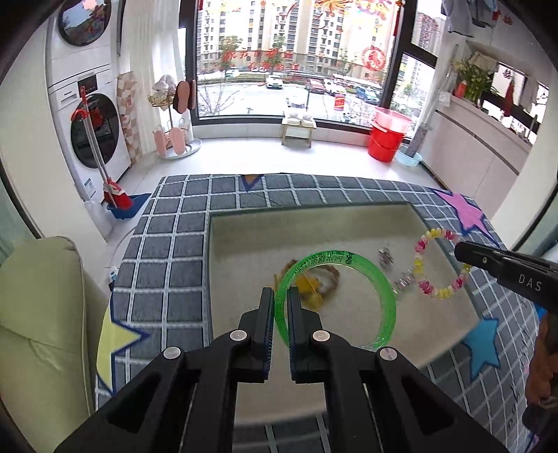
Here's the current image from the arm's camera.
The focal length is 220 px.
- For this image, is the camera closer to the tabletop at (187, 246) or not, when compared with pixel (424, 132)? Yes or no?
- yes
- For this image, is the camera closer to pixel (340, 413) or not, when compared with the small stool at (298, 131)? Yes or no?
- yes
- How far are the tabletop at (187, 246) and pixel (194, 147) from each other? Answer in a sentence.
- The tabletop at (187, 246) and pixel (194, 147) are 1618 millimeters apart.
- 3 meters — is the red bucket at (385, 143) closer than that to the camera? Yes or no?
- yes
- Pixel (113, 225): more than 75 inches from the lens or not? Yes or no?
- no
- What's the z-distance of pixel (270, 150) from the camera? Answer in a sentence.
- Relative to the camera, pixel (270, 150) sits at a depth of 1584 millimeters.
